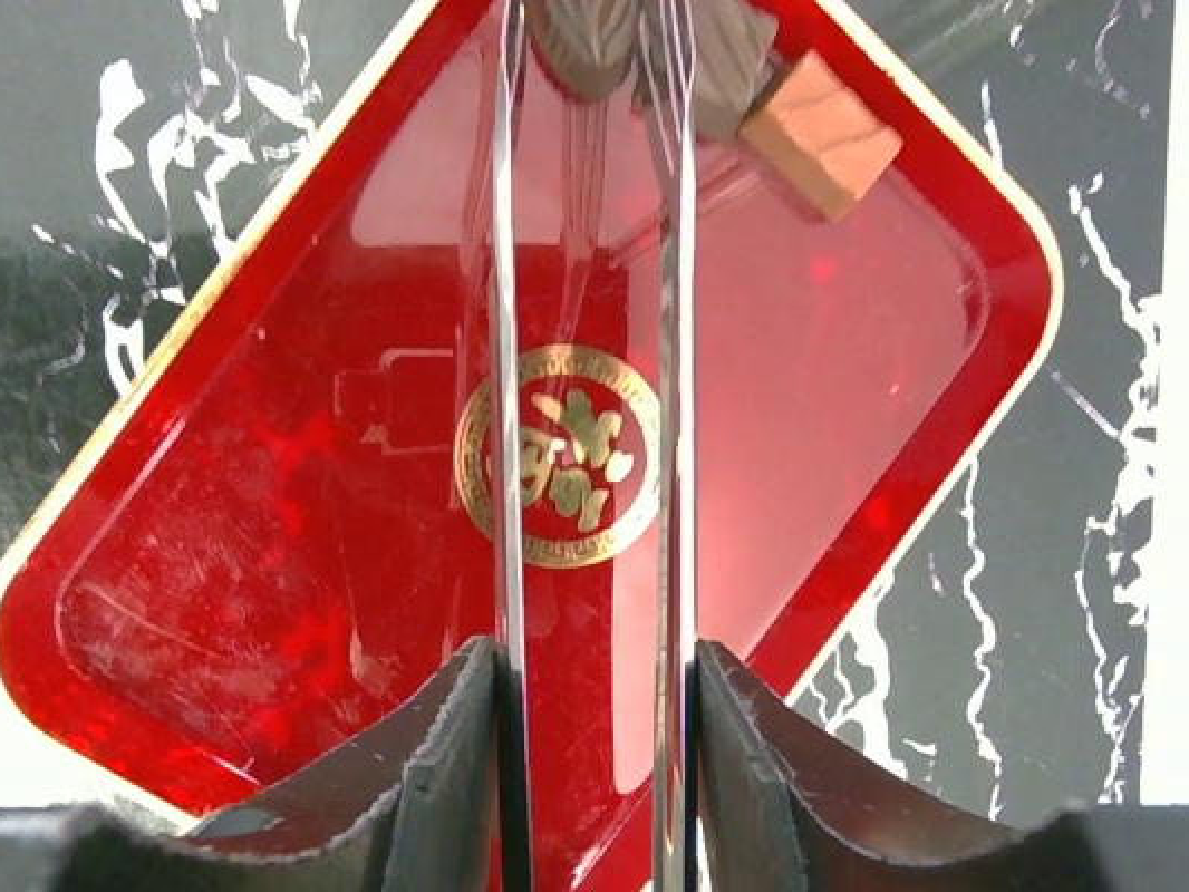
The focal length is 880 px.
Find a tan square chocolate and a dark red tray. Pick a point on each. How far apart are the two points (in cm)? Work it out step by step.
Tan square chocolate: pixel (819, 134), depth ≈ 20.5 cm
Dark red tray: pixel (217, 558), depth ≈ 20.6 cm
Gap across the image ≈ 17.4 cm
Depth gap = 20.6 - 20.5 = 0.1 cm
Distance = sqrt(gap across the image^2 + depth gap^2) = sqrt(17.4^2 + 0.1^2) = 17.4 cm
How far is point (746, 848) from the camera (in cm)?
9.0
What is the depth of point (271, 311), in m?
0.199
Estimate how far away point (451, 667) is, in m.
0.128
